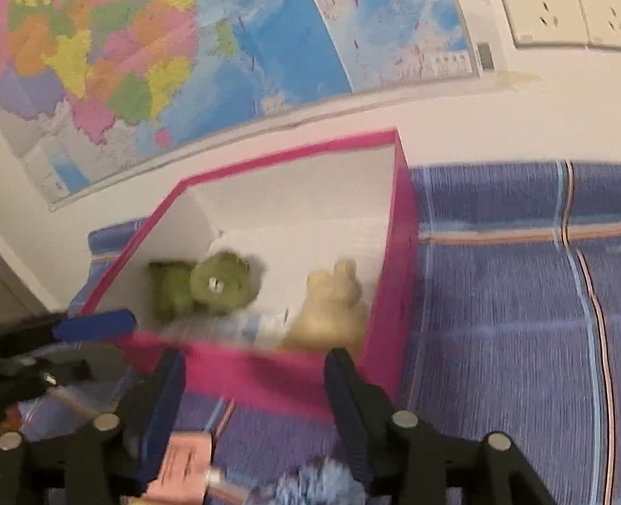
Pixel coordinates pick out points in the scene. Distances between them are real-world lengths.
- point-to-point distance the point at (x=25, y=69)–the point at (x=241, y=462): 27.6 in.
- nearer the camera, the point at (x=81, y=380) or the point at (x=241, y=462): The point at (x=81, y=380).
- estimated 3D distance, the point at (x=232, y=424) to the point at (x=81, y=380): 6.5 in.
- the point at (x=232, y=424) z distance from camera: 10.1 in.
